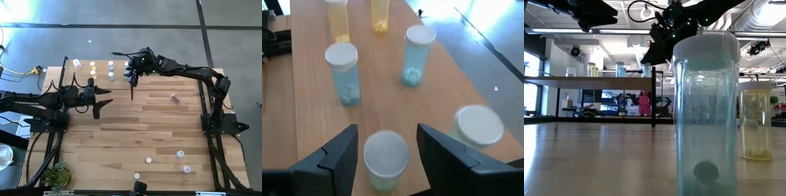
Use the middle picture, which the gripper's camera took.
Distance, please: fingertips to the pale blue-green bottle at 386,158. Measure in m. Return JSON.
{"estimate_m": 0.018}
